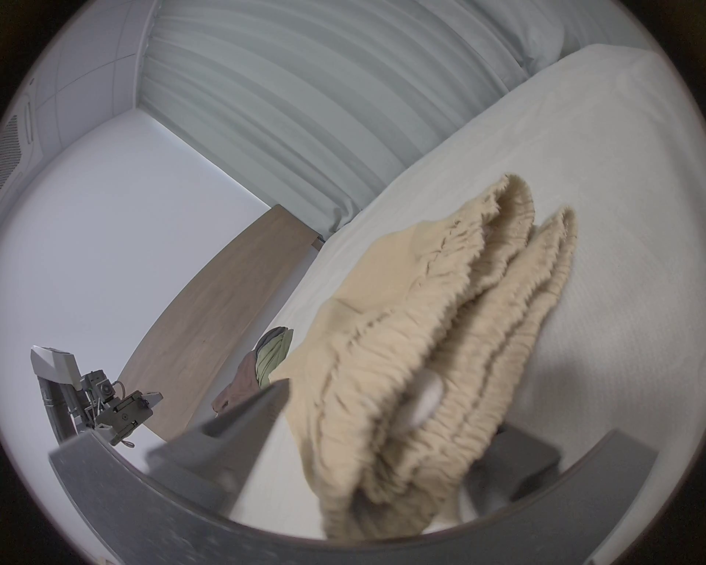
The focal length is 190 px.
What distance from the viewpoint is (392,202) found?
23.11 inches

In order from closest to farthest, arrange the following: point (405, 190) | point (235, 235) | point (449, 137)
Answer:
point (405, 190)
point (449, 137)
point (235, 235)

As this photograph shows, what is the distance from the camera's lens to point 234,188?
1.18 meters

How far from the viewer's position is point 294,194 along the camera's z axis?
1.16m

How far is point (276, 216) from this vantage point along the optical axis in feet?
4.03

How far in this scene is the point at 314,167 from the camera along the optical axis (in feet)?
3.38

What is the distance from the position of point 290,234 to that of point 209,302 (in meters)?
0.67

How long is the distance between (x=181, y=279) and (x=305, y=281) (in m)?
0.70

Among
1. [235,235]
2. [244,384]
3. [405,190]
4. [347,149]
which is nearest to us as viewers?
[244,384]

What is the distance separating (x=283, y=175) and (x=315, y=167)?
0.748 ft

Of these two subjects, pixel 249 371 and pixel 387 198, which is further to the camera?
pixel 387 198

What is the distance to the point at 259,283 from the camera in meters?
1.01

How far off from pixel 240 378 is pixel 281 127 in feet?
4.00

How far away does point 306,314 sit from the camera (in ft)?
1.68

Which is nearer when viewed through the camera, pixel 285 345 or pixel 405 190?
pixel 285 345

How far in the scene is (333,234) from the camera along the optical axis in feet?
4.25

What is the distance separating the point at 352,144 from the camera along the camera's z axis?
84.2 centimetres

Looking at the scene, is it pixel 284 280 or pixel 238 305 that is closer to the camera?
pixel 238 305

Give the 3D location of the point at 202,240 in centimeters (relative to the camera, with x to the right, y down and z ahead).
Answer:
(-89.4, -26.0, 94.9)

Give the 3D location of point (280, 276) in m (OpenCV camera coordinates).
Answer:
(-0.428, -0.045, 1.101)

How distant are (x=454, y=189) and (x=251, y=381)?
58.0 centimetres

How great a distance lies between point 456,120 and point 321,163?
73.1 centimetres

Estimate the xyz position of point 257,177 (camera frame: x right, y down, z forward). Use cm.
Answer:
(-64.2, -71.7, 111.7)
